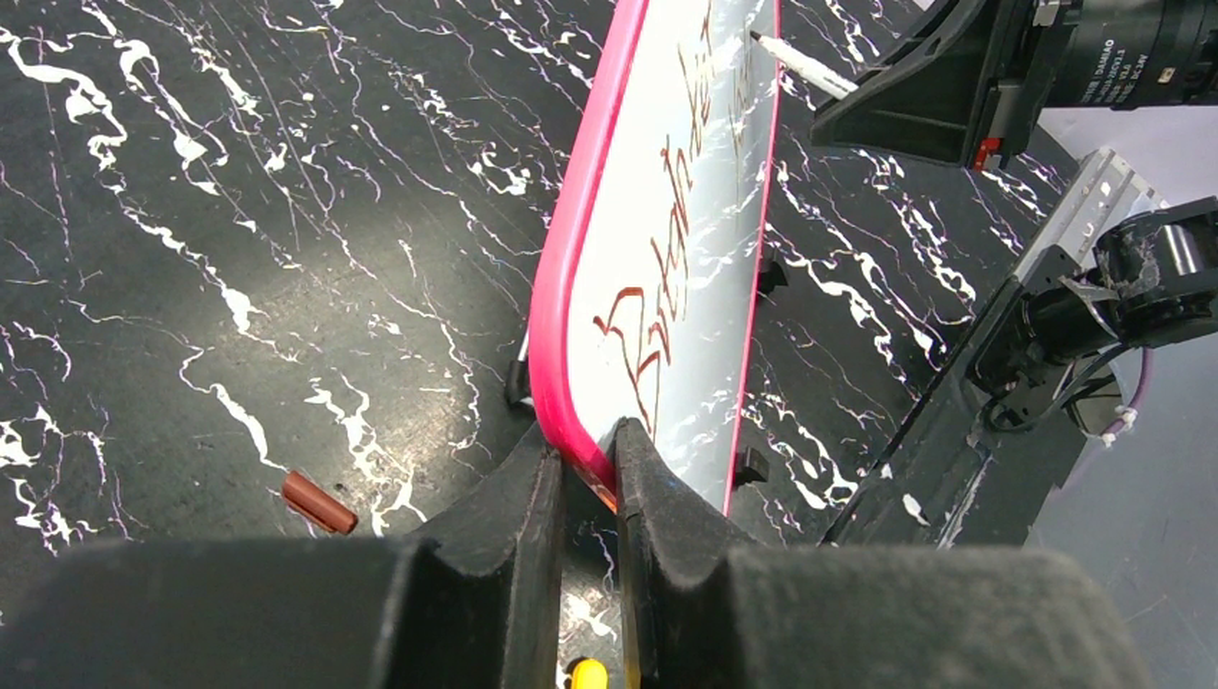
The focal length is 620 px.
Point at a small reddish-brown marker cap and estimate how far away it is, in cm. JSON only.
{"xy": [306, 498], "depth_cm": 31.3}
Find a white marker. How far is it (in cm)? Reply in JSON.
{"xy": [805, 65], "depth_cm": 32.2}
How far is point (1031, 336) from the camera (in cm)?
50.0
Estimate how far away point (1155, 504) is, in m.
0.512
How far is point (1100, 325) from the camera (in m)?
0.457
